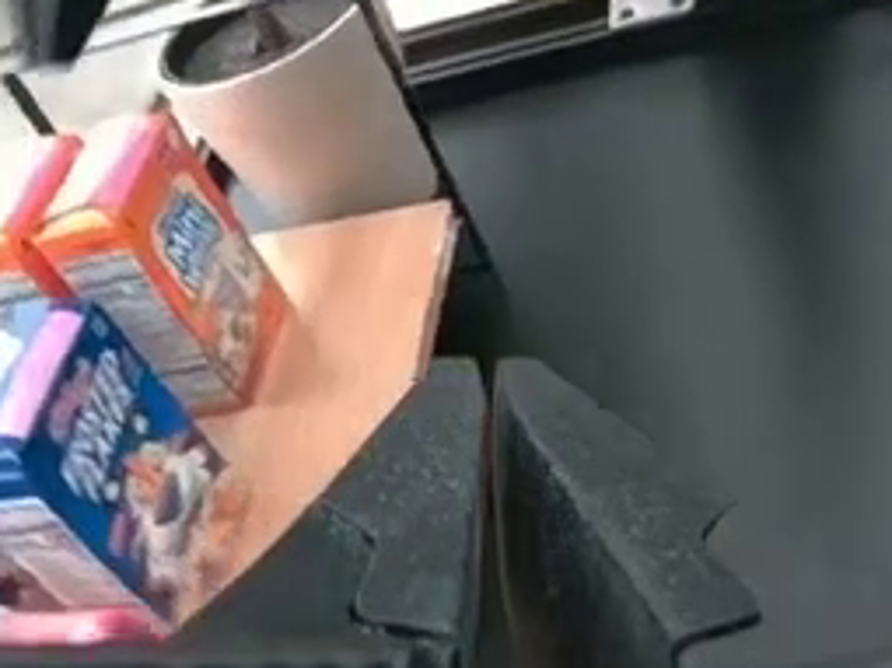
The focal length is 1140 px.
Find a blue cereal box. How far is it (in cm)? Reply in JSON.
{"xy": [75, 463], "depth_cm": 38.3}
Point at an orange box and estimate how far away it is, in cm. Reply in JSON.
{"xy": [145, 239], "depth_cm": 46.3}
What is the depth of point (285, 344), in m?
0.540
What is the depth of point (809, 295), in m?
0.493
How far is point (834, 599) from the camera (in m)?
0.063
